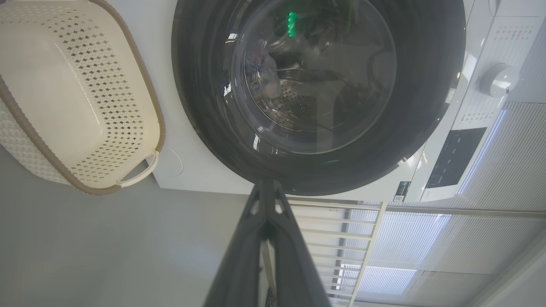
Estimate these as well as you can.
[request] What's the distance from my viewpoint to pixel column 332, row 65? Roughly is fine. Tell me briefly.
[reply] 0.39 m.
[request] Judging by depth only, is pixel column 292, row 185 nearer to the viewer than pixel column 207, row 35?
[reply] no
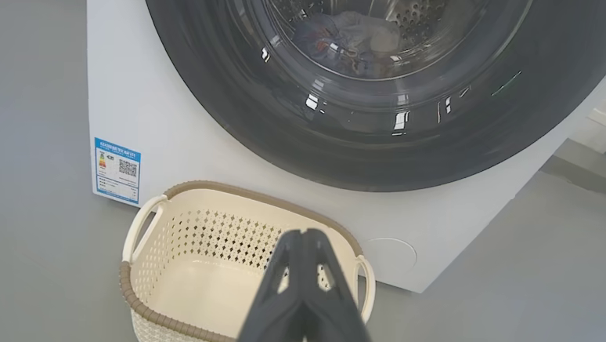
[request] What's the distance from my viewpoint to pixel column 330, row 140? Roughly is fine. Tell me briefly.
[reply] 0.45 m.
[request] Judging by depth only, is pixel column 431, row 24 nearer to the viewer than pixel column 443, row 281?
[reply] yes
